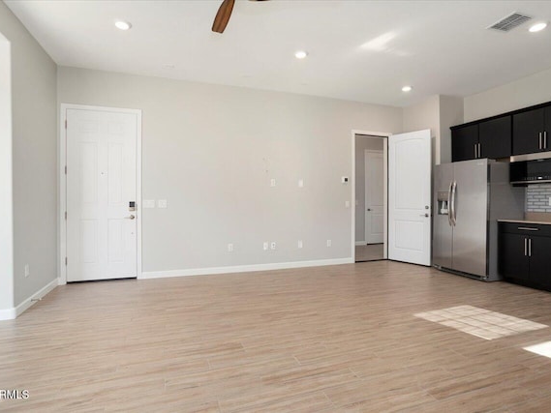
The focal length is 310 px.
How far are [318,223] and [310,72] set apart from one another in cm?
255

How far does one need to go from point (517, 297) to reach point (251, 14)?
14.6 feet

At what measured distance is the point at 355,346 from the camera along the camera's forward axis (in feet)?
8.21

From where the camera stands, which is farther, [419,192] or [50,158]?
[419,192]

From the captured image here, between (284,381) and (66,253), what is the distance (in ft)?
12.5

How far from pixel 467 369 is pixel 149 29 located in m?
4.23

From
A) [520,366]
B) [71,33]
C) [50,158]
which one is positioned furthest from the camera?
[50,158]

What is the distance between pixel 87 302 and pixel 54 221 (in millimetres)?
1377

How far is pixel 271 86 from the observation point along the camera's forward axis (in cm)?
514

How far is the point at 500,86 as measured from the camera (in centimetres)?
515

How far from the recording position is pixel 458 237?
499cm

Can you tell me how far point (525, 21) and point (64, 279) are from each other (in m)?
6.32

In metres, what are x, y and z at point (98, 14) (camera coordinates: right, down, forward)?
(-1.76, -1.91, 3.08)

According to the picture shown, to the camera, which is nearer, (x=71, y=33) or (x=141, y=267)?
(x=71, y=33)

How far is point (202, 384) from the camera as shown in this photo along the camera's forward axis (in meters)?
1.97

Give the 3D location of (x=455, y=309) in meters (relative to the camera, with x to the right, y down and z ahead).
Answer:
(1.93, 1.10, 3.40)

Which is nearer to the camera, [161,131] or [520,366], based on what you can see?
[520,366]

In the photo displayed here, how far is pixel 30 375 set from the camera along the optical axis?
204 centimetres

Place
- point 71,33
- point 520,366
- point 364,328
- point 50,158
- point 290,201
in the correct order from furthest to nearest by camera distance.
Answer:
point 290,201 > point 50,158 > point 71,33 > point 364,328 > point 520,366

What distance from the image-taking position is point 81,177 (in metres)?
4.38

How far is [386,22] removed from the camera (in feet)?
10.7

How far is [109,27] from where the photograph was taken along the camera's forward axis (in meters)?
3.32

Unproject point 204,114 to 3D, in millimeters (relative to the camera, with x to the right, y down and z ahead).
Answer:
(-1118, -1452, 4923)
